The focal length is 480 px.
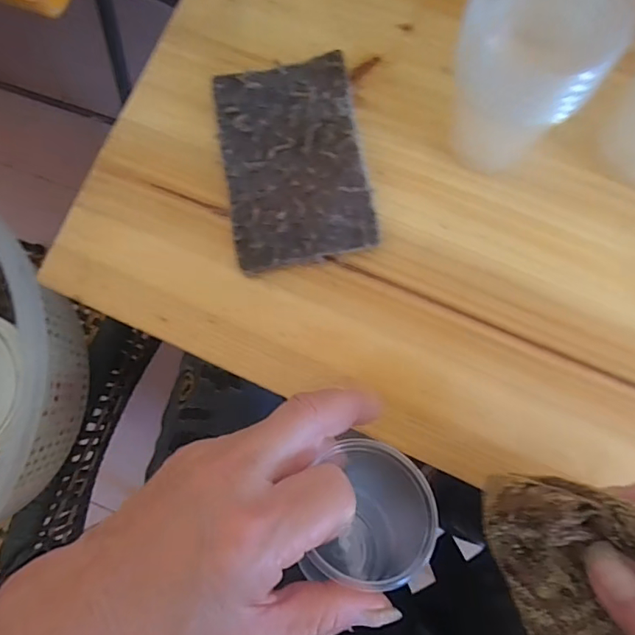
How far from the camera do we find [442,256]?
11.16 inches

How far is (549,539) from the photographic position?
6.38 inches

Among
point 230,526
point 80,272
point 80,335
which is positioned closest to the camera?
point 230,526

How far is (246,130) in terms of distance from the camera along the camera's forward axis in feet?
0.972

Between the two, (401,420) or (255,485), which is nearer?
(255,485)

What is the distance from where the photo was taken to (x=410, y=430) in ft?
0.905

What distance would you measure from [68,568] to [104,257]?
7.25 inches

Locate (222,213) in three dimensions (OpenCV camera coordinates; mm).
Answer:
(-59, -65, 302)

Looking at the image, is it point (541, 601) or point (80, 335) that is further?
point (80, 335)

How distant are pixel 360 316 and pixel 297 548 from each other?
0.461 feet

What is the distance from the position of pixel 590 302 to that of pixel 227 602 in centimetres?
23.8

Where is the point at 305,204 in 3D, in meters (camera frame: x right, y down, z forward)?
(-0.007, -0.066, 0.284)

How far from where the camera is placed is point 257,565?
0.540 ft

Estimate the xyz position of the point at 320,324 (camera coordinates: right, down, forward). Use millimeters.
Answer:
(2, 4, 283)

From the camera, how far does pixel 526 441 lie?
265 mm

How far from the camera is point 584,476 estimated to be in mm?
257

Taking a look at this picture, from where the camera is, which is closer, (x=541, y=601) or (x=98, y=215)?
(x=541, y=601)

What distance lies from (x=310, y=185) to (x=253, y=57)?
10.5 cm

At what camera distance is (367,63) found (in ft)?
1.005

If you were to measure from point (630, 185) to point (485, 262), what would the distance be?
0.306 ft

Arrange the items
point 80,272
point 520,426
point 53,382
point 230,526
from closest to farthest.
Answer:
point 230,526
point 520,426
point 80,272
point 53,382

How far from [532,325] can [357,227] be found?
113mm

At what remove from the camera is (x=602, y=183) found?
0.281m
